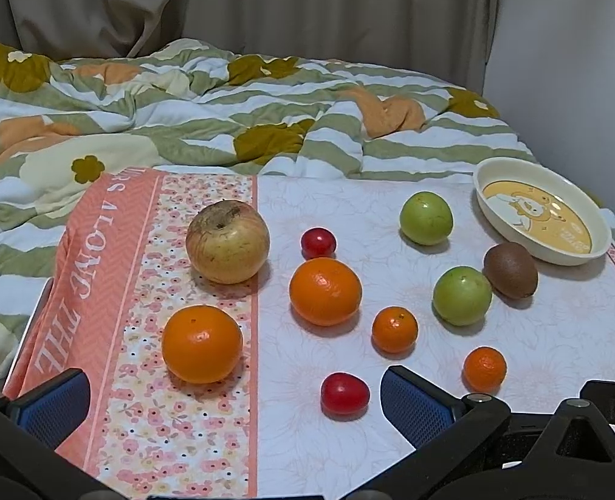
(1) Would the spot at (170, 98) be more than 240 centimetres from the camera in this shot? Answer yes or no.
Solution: no
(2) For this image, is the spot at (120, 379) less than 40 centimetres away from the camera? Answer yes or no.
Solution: yes
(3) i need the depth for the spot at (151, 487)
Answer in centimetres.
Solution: 25.4 centimetres
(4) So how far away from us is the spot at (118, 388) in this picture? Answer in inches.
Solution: 12.1 inches
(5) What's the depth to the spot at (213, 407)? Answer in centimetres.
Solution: 30.7 centimetres
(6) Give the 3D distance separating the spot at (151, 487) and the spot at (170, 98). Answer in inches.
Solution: 37.2 inches
